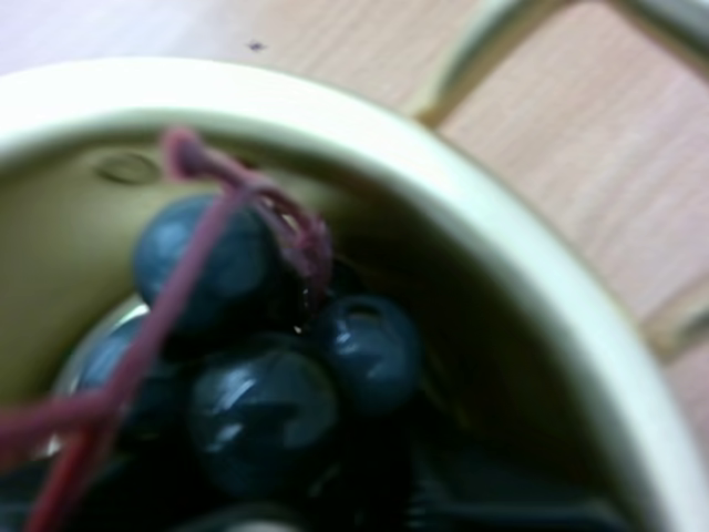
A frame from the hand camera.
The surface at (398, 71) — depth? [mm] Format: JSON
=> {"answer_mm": 120}
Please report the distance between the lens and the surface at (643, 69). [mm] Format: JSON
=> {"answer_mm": 116}
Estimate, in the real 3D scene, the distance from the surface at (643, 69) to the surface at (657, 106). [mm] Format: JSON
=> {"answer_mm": 11}
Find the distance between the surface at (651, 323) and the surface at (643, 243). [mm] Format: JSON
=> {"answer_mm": 21}
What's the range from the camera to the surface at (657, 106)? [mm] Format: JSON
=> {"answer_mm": 115}
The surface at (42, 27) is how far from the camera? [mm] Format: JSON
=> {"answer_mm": 128}
